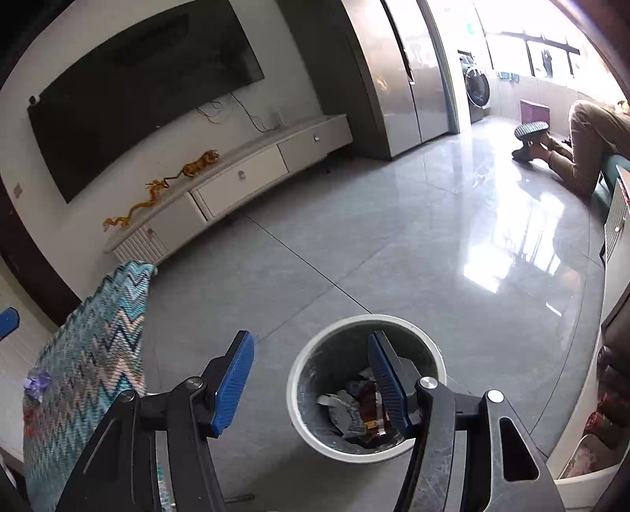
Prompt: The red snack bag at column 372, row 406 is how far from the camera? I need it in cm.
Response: Looks like 40.1 cm.

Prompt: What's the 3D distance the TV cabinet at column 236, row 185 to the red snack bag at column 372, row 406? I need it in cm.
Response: That's roughly 134.4 cm.

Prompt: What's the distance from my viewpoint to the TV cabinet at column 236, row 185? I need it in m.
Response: Maybe 1.341 m.

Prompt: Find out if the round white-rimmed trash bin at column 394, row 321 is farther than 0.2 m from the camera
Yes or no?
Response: Yes.

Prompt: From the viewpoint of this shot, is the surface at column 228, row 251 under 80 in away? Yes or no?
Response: Yes.

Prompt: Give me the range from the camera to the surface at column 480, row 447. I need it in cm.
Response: 4.9 cm.

